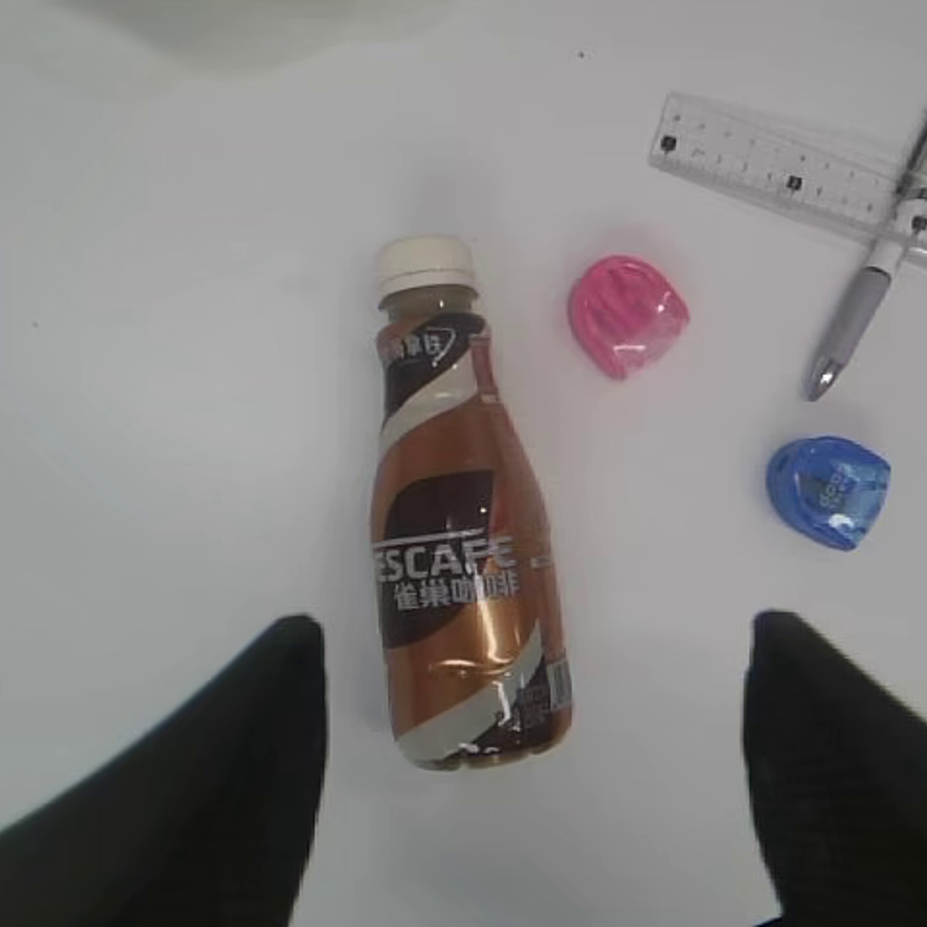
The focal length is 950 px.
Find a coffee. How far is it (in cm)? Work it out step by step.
Position in the image: (464, 582)
Edge pixels: (424, 236), (488, 765)
Size in pixels = √((488 − 424)² + (765 − 236)²) = 533 px
Real size ≈ 16.4 cm
Distance = focal length × real size ÷ size in pixels = 950 × 16.4 ÷ 533 = 29.2 cm
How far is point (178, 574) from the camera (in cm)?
32.2
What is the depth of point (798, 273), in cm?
36.6
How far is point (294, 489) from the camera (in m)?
0.330
